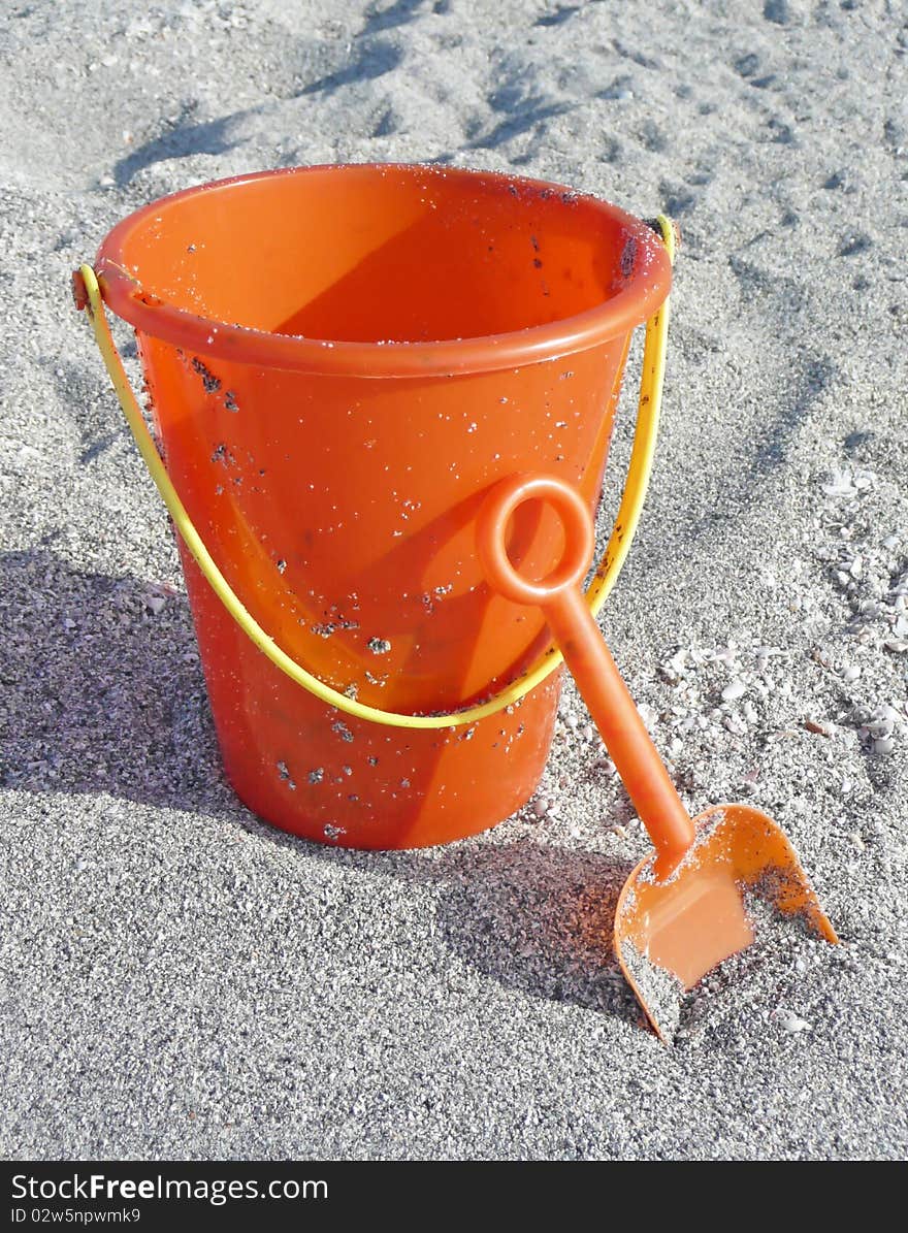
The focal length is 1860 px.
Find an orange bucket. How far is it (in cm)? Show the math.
Position in the image: (377, 461)
Edge pixels: (366, 846), (382, 165)
Size in the image = sqrt((382 - 366)**2 + (846 - 165)**2) = 681 px
Physical size ~ 22.1 cm
Depth = focal length * physical size / size in the image = 1860 * 22.1 / 681 = 60.4 cm
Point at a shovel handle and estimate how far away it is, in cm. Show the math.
Position in the image: (587, 652)
Edge pixels: (510, 479), (676, 864)
Size in the image = sqrt((676 - 510)**2 + (864 - 479)**2) = 419 px
Physical size ~ 13.5 cm
Depth = focal length * physical size / size in the image = 1860 * 13.5 / 419 = 59.9 cm
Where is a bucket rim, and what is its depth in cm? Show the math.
Position in the image: (386, 354)
Edge pixels: (105, 299), (662, 299)
Size in the image = 662 - 105 = 557 px
Physical size ~ 16.1 cm
Depth = focal length * physical size / size in the image = 1860 * 16.1 / 557 = 53.8 cm
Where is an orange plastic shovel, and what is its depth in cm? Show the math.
Position in the image: (689, 849)
Edge pixels: (512, 480), (724, 959)
Size in the image = sqrt((724 - 512)**2 + (959 - 480)**2) = 524 px
Physical size ~ 17.1 cm
Depth = focal length * physical size / size in the image = 1860 * 17.1 / 524 = 60.7 cm
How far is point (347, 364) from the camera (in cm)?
52.7
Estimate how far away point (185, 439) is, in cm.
58.1
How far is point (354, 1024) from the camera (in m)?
0.587
